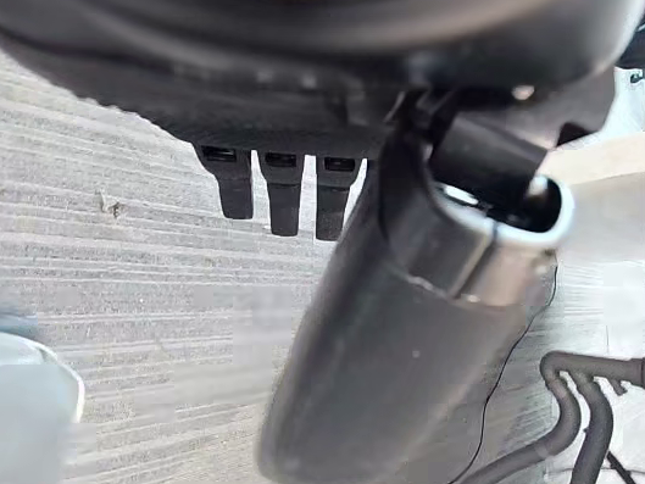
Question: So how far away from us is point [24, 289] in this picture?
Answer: About 21.9 inches from the camera.

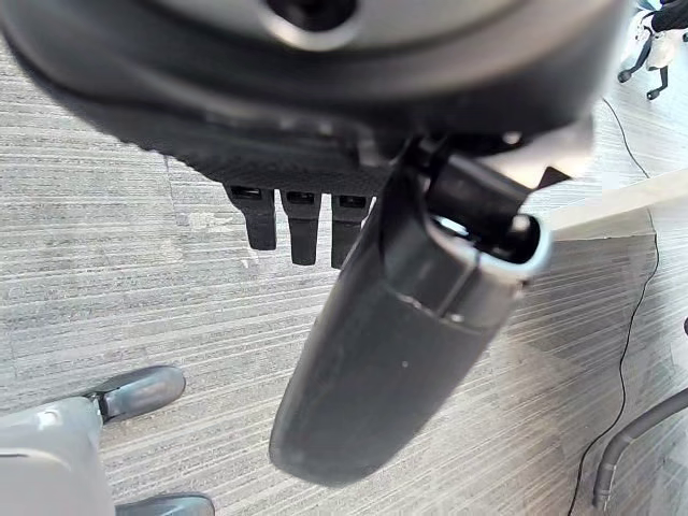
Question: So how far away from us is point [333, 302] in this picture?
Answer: About 2.5 inches from the camera.

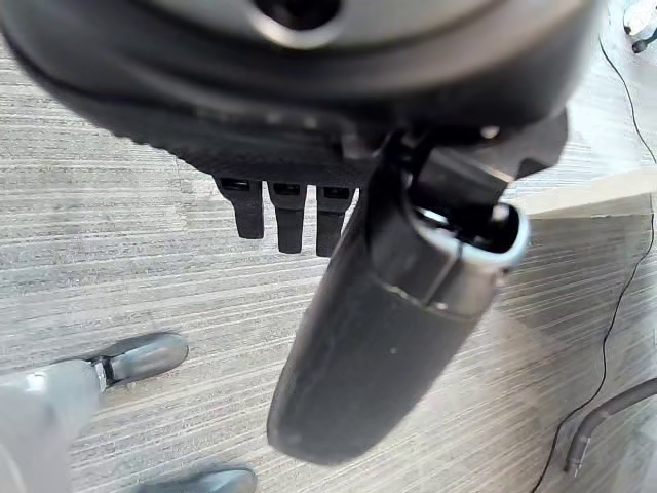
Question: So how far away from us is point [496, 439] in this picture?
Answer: About 32.5 inches from the camera.

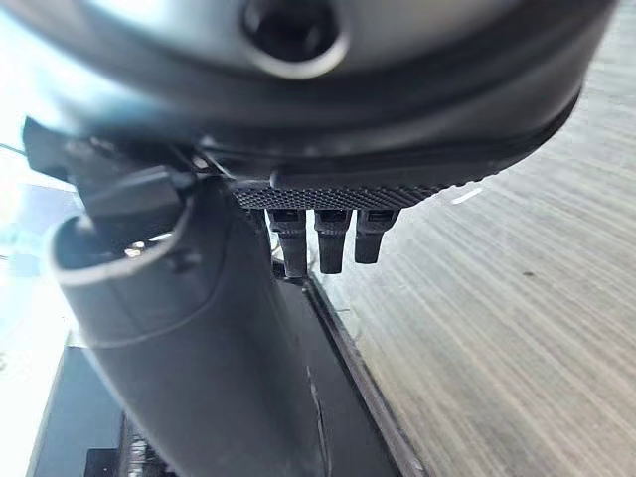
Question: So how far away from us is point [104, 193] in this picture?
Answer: About 2.0 inches from the camera.

